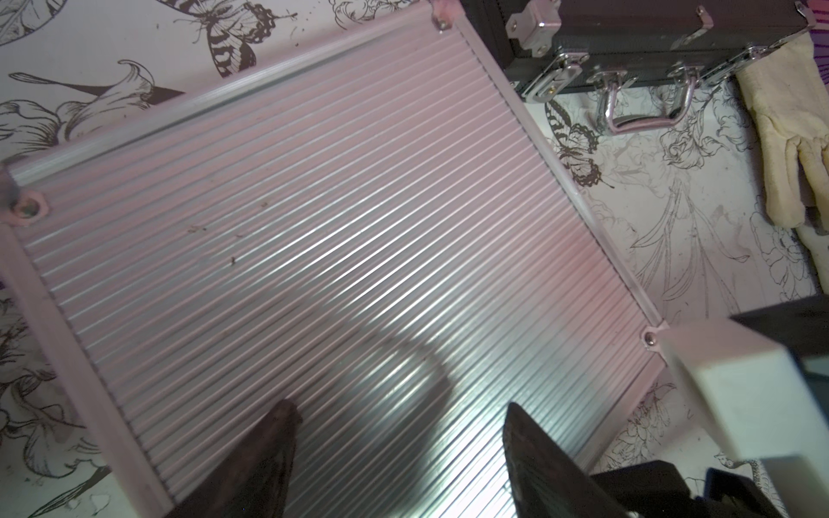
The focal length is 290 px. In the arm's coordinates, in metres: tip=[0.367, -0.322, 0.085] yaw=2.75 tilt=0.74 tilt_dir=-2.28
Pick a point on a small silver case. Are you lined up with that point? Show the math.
Small silver case: pixel (313, 223)
Where the gripper would land if lowered straight down: (385, 400)
Error right in the picture ≈ -0.032 m
Error up in the picture ≈ 0.066 m
Picture right, in the arm's axes = (cos(yaw), sin(yaw)) = (cos(2.75), sin(2.75)) = (-0.924, 0.382)
Picture up, in the arm's axes = (-sin(yaw), cos(yaw)) = (-0.382, -0.924)
Move = error right · picture right + error up · picture up = -0.032 · (-0.924, 0.382) + 0.066 · (-0.382, -0.924) = (0.004, -0.073) m
Target = tip + move = (0.367, -0.322) + (0.004, -0.073) = (0.371, -0.395) m
Distance to move = √(0.004² + (-0.073)²) = 0.073 m
Lined up (within 0.02 m)? 0.073 ≥ 0.02, so no
